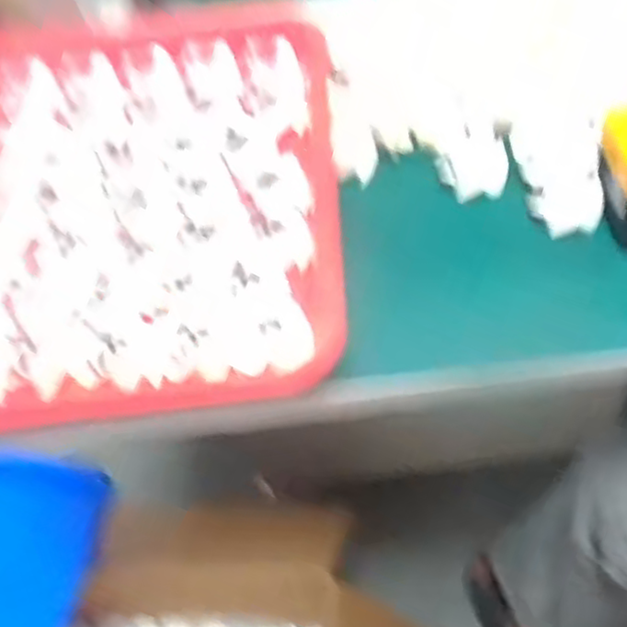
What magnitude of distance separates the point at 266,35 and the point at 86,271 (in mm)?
235

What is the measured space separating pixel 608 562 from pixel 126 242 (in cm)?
46.7

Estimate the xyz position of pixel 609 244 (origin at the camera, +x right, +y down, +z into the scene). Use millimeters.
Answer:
(185, -43, 423)

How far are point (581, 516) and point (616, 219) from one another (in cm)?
30.2

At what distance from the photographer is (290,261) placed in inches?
17.18

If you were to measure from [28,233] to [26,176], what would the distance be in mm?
52

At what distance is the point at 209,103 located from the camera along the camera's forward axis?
0.530m

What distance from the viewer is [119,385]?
401 millimetres

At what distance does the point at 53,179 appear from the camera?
0.507 metres

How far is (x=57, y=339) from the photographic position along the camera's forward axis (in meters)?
0.423

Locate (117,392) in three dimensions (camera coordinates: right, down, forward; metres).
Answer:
(-0.099, 0.044, 0.381)

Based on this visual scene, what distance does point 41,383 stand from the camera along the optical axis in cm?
41.0

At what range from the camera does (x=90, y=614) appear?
0.862m

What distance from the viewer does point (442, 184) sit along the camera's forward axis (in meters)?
0.464

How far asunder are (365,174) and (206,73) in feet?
0.501

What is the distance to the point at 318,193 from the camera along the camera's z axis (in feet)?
1.510

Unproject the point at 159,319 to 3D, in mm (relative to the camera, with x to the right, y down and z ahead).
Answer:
(-84, 7, 421)

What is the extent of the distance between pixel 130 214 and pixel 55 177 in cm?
6.8
